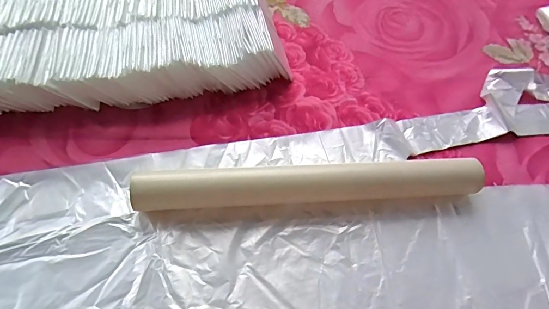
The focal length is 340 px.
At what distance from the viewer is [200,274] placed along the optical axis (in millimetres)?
321

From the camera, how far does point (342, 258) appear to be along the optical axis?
1.110 ft

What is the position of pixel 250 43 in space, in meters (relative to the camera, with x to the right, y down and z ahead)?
(-0.029, -0.135, 0.416)

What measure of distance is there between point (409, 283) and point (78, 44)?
0.448m

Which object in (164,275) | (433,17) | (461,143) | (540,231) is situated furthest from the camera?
(433,17)

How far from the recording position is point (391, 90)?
459mm

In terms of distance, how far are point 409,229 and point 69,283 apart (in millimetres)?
332

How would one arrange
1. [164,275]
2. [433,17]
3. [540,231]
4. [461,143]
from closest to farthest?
[164,275] → [540,231] → [461,143] → [433,17]

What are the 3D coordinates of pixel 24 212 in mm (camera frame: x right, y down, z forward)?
(-248, 57, 340)

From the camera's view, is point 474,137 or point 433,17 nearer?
point 474,137

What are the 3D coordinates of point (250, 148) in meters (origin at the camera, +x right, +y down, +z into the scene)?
(-0.028, -0.007, 0.396)

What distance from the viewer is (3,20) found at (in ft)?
1.346

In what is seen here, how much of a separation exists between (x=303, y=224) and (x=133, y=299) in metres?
0.172

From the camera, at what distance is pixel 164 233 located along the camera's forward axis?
0.336 metres

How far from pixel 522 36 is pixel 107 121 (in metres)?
0.614

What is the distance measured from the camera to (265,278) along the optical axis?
32.3 cm

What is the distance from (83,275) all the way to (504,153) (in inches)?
18.78

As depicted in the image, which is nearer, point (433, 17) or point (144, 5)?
point (144, 5)

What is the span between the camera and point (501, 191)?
1.253ft

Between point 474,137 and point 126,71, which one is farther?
point 474,137

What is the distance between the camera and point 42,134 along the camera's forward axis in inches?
15.28

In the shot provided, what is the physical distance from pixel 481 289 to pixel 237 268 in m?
0.234

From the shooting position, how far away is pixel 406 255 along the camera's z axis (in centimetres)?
34.4
